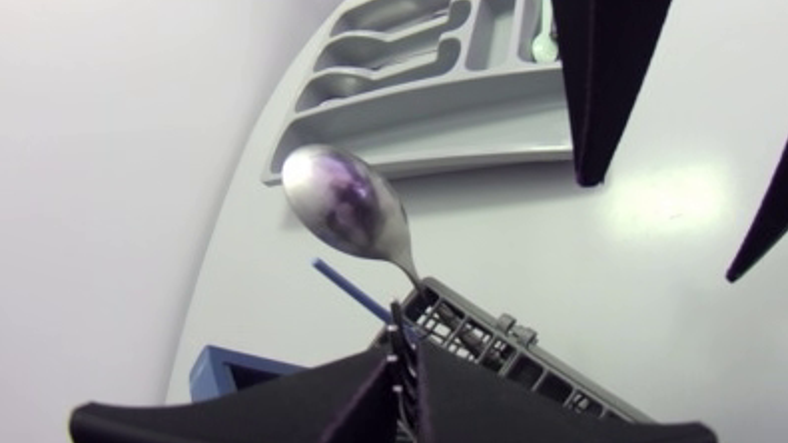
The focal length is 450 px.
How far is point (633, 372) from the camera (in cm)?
25.0
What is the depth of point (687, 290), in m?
0.250
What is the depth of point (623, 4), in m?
0.112
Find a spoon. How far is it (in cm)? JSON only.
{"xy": [340, 202], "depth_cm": 17.9}
